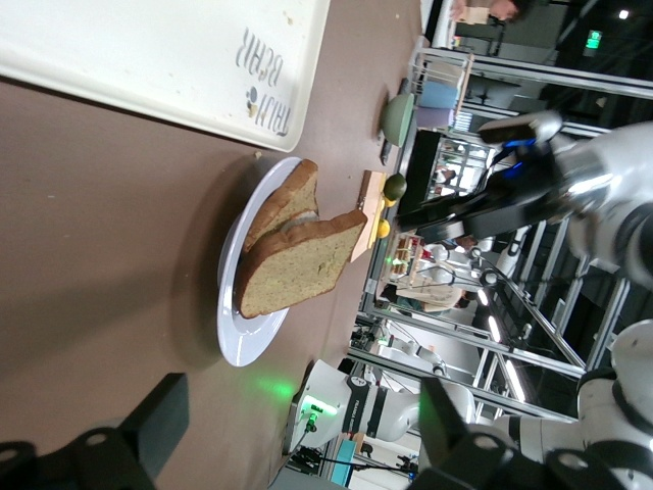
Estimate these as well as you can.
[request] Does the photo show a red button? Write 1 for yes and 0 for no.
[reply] 0
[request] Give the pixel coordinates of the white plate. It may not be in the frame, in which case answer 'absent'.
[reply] <244, 336>
